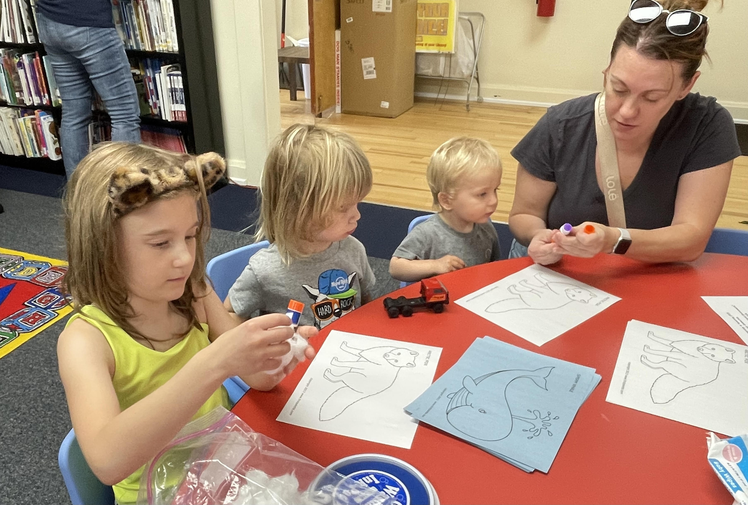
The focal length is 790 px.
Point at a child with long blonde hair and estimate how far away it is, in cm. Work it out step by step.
Location: (309, 229)
Opposite edges: (301, 323), (324, 128)
Span in pixels = √((324 − 301)² + (323 − 128)²) = 196 px
Real span ≈ 36.4 cm
Depth = focal length × real span ÷ span in pixels = 790 × 36.4 ÷ 196 = 146.7 cm
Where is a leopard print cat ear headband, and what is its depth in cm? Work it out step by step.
Location: (160, 181)
Opposite edges: (109, 196), (224, 163)
Span in pixels = √((224 − 109)² + (196 − 163)²) = 120 px
Real span ≈ 16.2 cm
Depth = focal length × real span ÷ span in pixels = 790 × 16.2 ÷ 120 = 106.7 cm
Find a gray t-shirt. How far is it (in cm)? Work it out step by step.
Location: (655, 176)
Opposite edges: (532, 173), (738, 144)
Span in pixels = √((738 − 532)² + (173 − 144)²) = 208 px
Real span ≈ 42.0 cm
Depth = focal length × real span ÷ span in pixels = 790 × 42.0 ÷ 208 = 159.5 cm
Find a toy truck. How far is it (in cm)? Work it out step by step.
Location: (425, 300)
Opposite edges: (385, 310), (447, 291)
Span in pixels = √((447 − 385)² + (310 − 291)²) = 65 px
Real span ≈ 10.5 cm
Depth = focal length × real span ÷ span in pixels = 790 × 10.5 ÷ 65 = 127.6 cm
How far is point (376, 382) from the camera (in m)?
1.138
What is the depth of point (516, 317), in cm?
128.4
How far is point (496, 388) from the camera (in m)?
1.121
